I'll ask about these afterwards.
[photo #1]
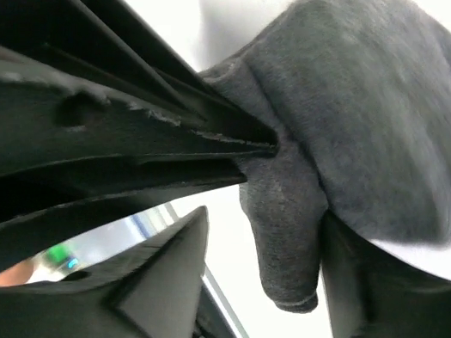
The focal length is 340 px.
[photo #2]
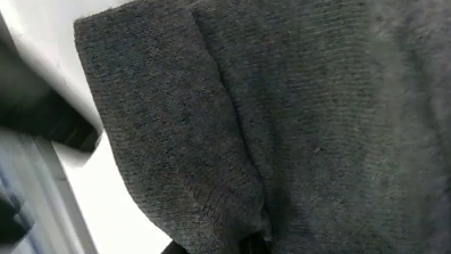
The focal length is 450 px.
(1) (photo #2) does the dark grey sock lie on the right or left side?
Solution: right
